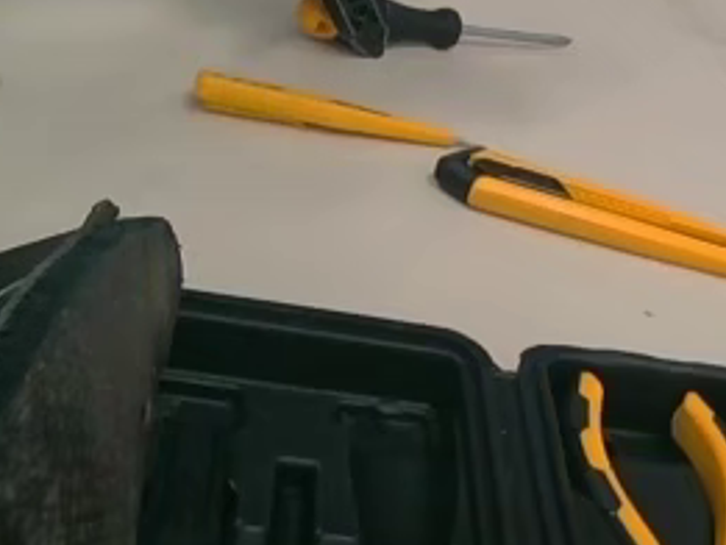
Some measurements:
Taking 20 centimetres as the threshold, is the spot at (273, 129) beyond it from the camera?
yes

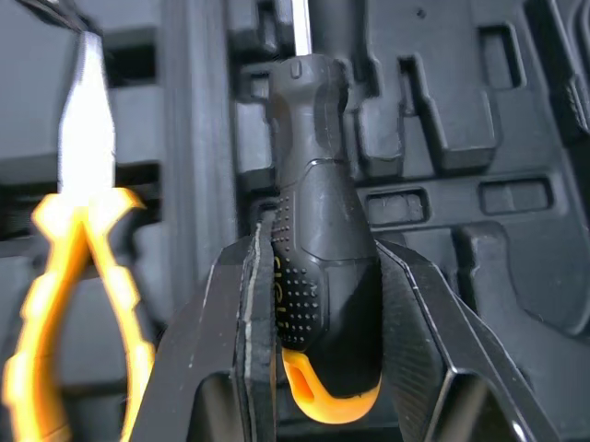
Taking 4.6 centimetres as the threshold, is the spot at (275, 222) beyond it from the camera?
yes

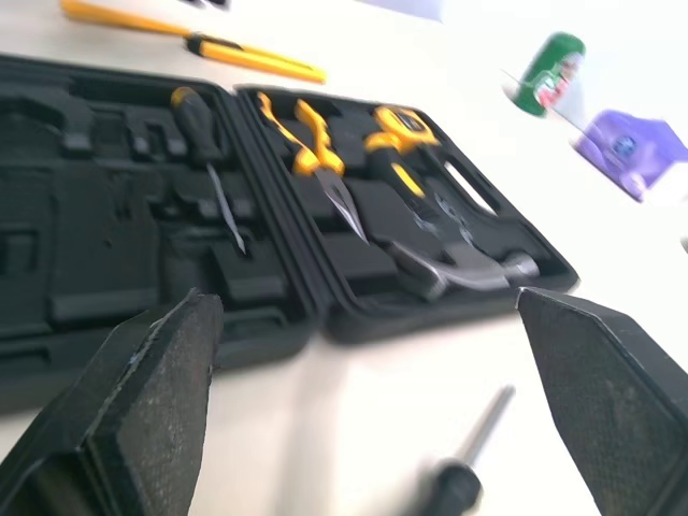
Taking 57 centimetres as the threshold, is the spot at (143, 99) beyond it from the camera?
no

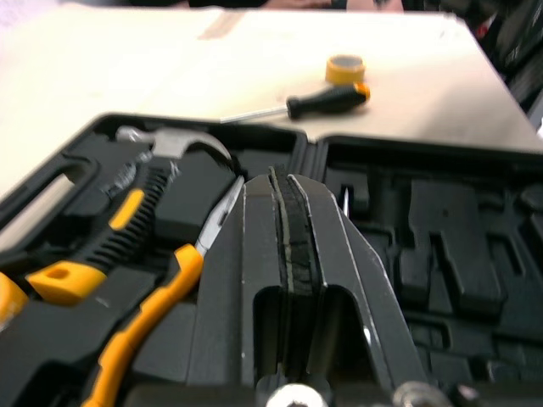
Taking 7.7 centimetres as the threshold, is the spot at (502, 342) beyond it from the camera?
yes

